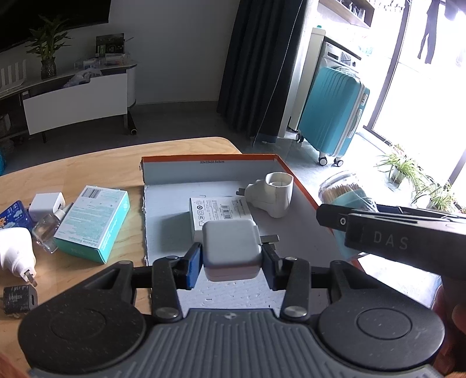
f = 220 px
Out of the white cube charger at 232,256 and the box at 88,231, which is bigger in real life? the box
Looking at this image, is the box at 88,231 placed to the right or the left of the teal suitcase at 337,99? left
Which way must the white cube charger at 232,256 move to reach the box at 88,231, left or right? left
